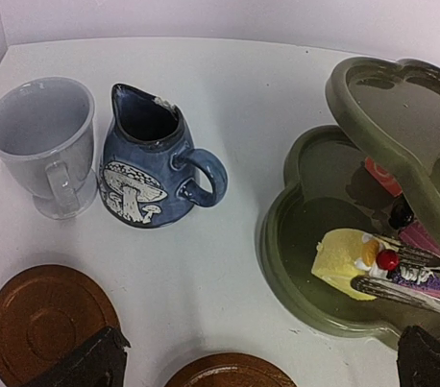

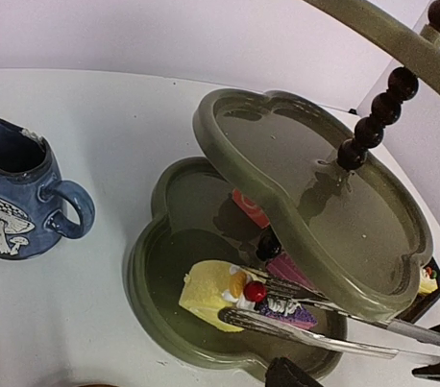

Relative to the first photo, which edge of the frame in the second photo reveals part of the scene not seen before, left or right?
right
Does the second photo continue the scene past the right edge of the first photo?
yes
